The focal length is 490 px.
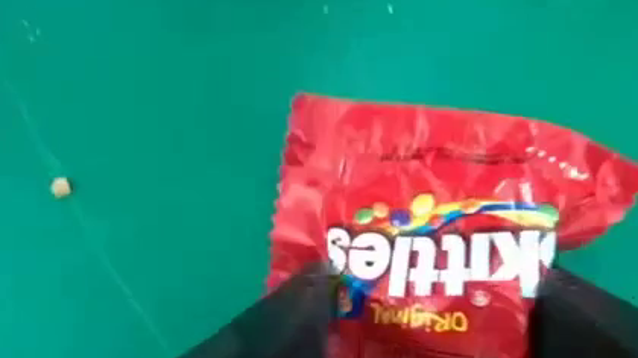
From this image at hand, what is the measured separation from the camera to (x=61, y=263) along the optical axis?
0.386 ft

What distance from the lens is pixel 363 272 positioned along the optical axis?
0.091 m

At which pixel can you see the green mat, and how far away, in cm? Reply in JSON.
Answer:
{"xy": [88, 72], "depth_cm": 13.2}

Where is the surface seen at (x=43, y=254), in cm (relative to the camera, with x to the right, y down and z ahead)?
(-6.2, 1.7, 11.8)

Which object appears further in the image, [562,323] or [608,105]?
[608,105]

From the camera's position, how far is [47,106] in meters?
0.129

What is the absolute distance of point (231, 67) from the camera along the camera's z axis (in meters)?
0.132

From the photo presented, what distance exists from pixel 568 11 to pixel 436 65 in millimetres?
43

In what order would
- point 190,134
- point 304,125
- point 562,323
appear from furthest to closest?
point 190,134 → point 304,125 → point 562,323

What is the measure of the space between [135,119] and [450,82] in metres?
0.080

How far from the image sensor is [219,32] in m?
0.135

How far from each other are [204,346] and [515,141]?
6.6 centimetres

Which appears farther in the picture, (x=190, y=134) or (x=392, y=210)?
(x=190, y=134)

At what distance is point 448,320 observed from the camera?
0.280ft

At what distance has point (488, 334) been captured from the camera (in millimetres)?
84

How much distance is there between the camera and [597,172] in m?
0.091

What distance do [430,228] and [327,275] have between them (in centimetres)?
2.3

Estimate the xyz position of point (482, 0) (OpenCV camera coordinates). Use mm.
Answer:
(46, -50, 135)
